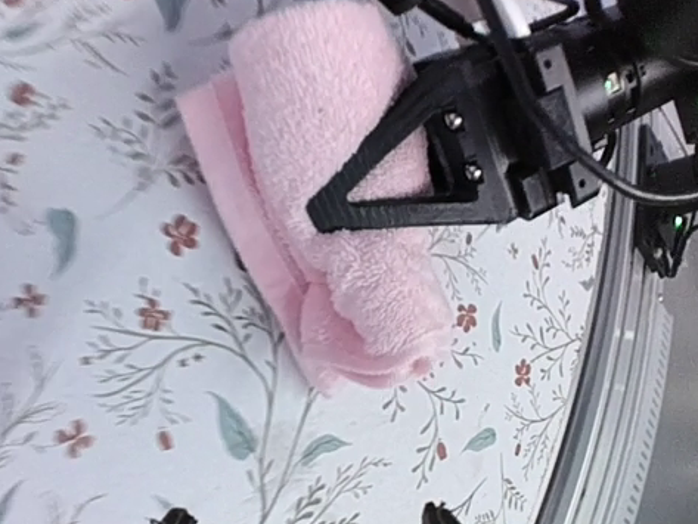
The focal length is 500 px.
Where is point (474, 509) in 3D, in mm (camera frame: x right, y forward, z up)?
(75, 264, -143)

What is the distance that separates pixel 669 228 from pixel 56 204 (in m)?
0.561

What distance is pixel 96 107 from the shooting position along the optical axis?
0.190m

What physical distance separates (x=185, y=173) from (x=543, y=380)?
26.2 centimetres

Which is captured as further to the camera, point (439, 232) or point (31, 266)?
point (439, 232)

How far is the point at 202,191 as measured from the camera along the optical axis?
211 mm

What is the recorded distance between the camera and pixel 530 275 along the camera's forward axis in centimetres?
33.3

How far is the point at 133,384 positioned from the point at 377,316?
98 mm

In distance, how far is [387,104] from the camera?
17.5 centimetres

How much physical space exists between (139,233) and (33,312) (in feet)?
0.176

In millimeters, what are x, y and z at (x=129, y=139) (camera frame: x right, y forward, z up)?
(-93, 196, 53)

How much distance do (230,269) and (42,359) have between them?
88mm

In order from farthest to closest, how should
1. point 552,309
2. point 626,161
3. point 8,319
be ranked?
1. point 626,161
2. point 552,309
3. point 8,319

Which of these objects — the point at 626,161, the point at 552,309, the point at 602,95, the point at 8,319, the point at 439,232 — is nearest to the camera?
the point at 8,319

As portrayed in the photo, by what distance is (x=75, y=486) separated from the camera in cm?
15.6

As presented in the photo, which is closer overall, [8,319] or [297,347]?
[8,319]

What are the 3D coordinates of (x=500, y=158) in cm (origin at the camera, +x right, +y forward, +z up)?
(5.7, 18.2, 3.9)

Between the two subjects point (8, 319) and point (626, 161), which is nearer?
point (8, 319)

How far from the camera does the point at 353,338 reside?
197 millimetres

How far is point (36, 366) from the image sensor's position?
158mm

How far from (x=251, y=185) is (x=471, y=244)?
15.5 centimetres

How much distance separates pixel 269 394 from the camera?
0.687 ft

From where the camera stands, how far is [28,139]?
171mm
